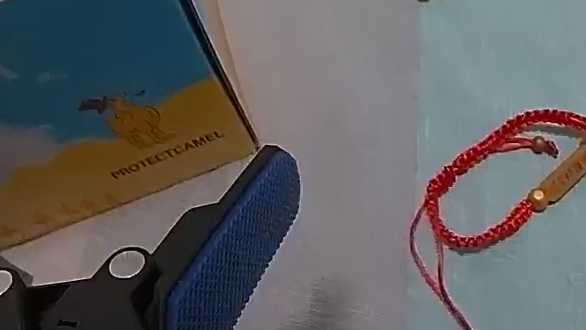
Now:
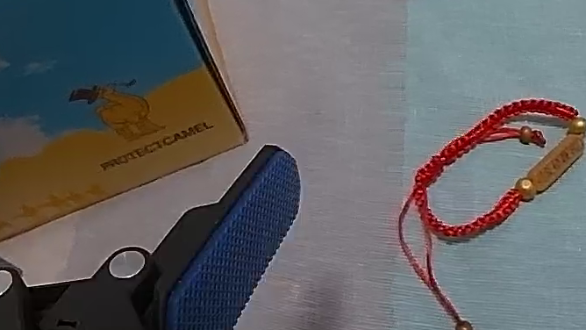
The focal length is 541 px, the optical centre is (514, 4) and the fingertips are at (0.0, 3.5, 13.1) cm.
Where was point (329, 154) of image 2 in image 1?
[343, 164]
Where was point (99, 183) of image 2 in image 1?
[111, 191]
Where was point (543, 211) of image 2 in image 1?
[559, 225]
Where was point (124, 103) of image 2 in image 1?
[134, 112]
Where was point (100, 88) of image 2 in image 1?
[110, 98]
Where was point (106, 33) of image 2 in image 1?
[117, 45]
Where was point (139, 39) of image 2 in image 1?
[148, 49]
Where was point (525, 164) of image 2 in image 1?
[537, 175]
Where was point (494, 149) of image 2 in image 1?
[506, 160]
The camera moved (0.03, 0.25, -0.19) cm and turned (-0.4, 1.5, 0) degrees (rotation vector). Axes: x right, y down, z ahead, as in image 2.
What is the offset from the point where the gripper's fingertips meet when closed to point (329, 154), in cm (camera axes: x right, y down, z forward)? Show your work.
In image 1: (343, 164)
Lens distortion: too large to triangulate
Depth ≈ 20.5 cm
Right of the camera ≈ -7.5 cm
Down from the camera ≈ 6.1 cm
Offset = (right, down, depth) - fingertips = (-7.5, 6.1, 20.5) - (0.0, 3.5, 13.1) = (-7.5, 2.6, 7.4) cm
Would the fingertips close on that exact spot? no
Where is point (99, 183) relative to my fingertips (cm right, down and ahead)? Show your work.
In image 1: (111, 191)
Lens distortion: too large to triangulate
Depth ≈ 16.5 cm
Right of the camera ≈ -17.2 cm
Down from the camera ≈ 7.4 cm
Offset = (right, down, depth) - fingertips = (-17.2, 7.4, 16.5) - (0.0, 3.5, 13.1) = (-17.2, 3.9, 3.4) cm
Would the fingertips close on that exact spot? no
